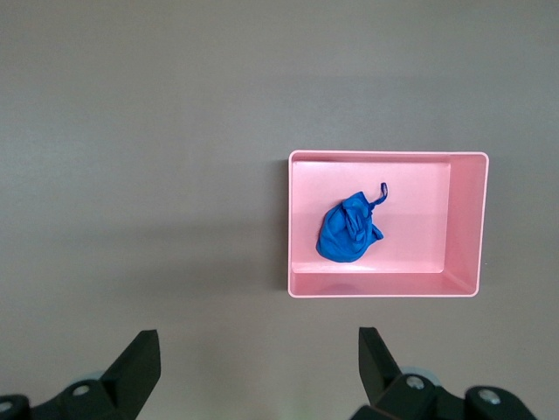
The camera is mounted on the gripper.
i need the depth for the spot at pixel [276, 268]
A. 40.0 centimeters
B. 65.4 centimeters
B
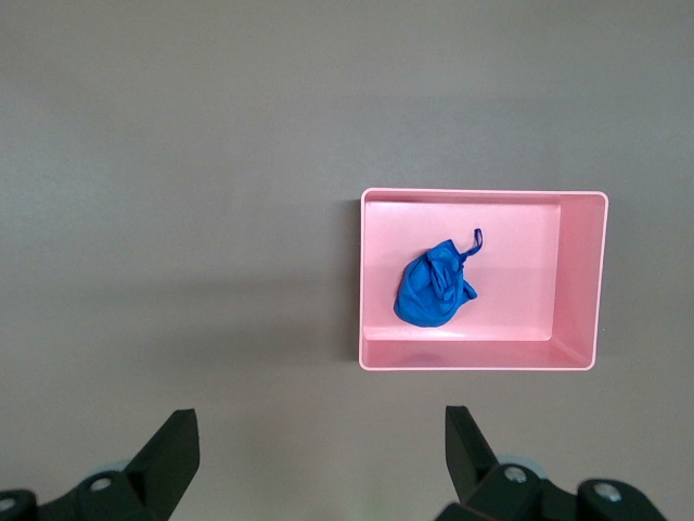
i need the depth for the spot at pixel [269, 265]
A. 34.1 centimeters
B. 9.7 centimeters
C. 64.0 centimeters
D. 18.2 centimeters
C
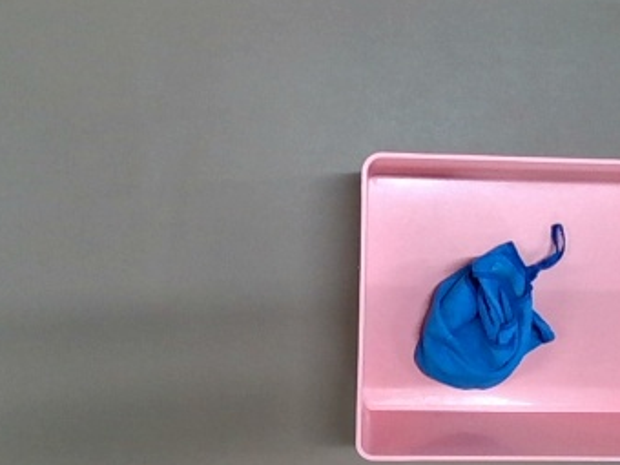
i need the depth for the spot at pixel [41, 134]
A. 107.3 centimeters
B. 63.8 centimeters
B
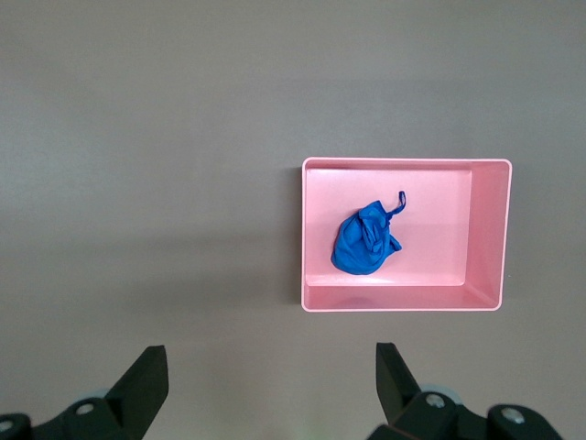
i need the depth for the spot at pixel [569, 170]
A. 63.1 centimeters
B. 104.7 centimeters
A
